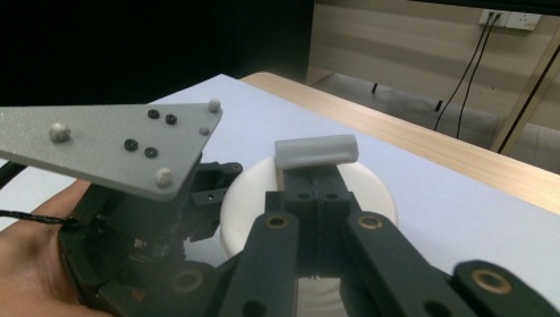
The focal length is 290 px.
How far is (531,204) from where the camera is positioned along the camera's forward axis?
275 millimetres

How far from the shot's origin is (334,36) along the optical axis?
1.45 m

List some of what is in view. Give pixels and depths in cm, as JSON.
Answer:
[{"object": "small grey block", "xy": [317, 149], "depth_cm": 9.7}]

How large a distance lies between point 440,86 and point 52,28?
138.0cm

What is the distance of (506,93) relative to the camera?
3.797ft

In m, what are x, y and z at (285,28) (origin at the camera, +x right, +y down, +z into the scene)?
(0.025, -0.513, 1.132)

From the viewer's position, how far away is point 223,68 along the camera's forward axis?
0.95 meters

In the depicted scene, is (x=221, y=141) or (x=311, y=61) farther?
(x=311, y=61)

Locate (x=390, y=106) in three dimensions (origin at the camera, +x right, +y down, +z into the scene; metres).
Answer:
(0.686, -0.321, 1.776)

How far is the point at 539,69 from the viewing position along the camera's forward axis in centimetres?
105.3

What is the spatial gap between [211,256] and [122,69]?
0.64 metres

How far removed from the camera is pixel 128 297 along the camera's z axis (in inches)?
4.47

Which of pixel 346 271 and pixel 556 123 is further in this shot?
pixel 556 123

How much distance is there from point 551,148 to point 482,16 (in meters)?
0.84

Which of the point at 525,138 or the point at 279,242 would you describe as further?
the point at 525,138

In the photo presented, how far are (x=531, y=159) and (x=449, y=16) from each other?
2.650ft

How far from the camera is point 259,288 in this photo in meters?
0.05

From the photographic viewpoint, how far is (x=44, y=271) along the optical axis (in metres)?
0.13
